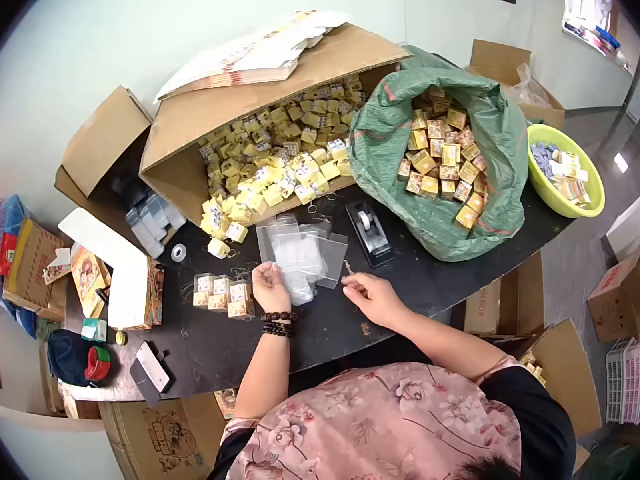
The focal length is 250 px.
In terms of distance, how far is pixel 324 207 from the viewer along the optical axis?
0.652m

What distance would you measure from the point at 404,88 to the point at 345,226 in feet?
1.161

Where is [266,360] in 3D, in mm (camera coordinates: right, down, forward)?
(-96, 212, 389)

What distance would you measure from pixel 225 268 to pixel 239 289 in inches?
4.49

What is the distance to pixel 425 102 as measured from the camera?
0.582 m

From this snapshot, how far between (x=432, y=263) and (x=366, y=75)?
0.642 m

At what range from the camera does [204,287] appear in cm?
58.6

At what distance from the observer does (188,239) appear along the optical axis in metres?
0.704

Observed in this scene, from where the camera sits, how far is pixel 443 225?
0.563 metres

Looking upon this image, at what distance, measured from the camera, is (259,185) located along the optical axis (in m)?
0.659

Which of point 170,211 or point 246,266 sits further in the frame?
point 170,211

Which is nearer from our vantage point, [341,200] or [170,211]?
[341,200]

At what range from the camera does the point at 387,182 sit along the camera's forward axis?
0.552 metres

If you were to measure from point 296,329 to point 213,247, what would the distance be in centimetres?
31.7

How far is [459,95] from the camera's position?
0.444 m

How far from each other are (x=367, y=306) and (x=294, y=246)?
0.755 feet

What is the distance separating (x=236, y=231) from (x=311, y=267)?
0.790 ft

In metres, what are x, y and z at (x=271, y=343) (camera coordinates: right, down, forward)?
(-0.087, 0.184, 0.402)

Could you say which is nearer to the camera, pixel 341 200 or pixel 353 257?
pixel 353 257

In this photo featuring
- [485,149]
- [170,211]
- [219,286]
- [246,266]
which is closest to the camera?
[485,149]

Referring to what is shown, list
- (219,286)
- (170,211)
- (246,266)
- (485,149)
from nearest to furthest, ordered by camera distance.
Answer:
(485,149)
(219,286)
(246,266)
(170,211)

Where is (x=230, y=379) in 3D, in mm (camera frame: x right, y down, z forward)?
(-226, 348, 515)

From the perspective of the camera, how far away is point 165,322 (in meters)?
0.608
